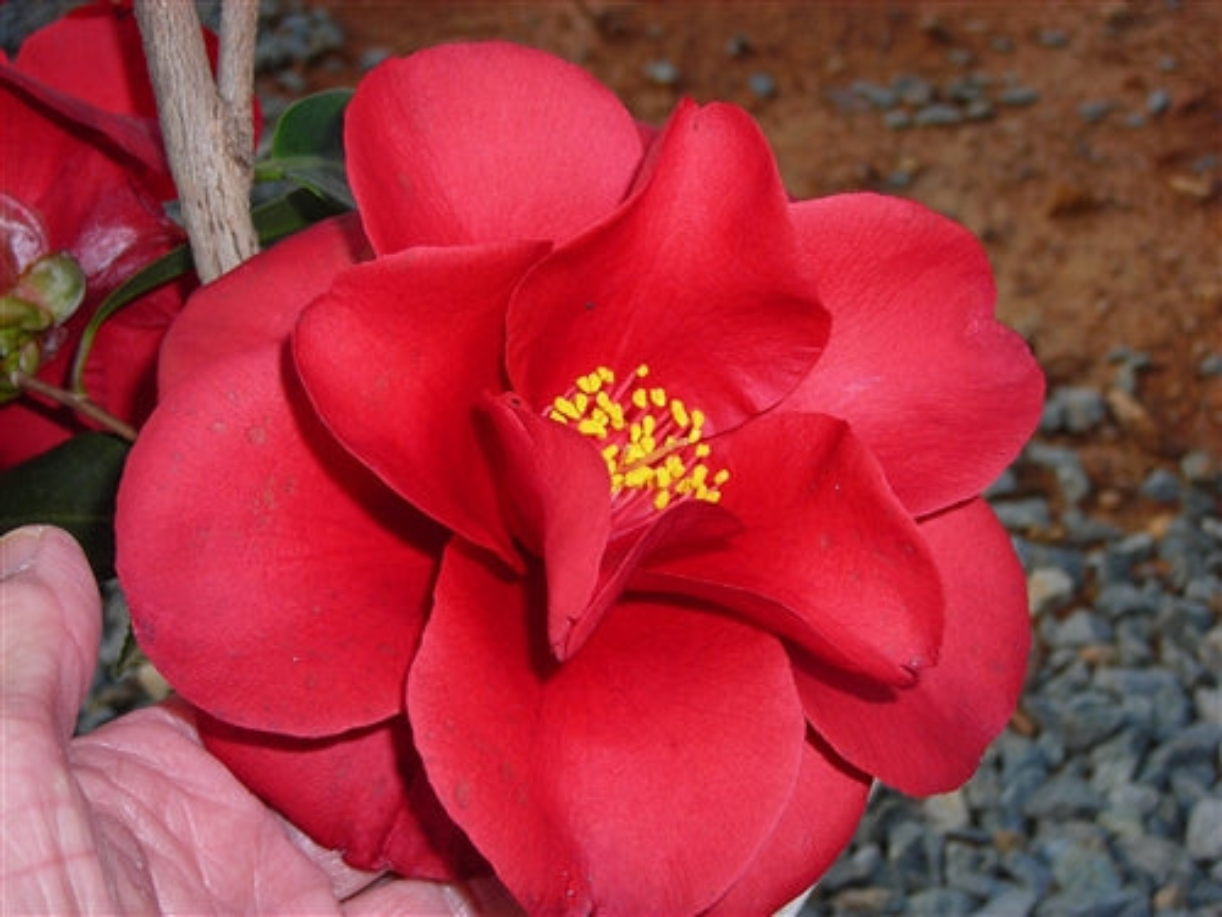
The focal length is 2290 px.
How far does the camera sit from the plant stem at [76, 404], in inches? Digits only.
13.3
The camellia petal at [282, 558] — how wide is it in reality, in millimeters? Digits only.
49
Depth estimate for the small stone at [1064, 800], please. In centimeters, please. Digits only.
78.3
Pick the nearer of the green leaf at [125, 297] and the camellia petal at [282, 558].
camellia petal
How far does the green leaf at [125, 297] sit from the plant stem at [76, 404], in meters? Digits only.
0.019
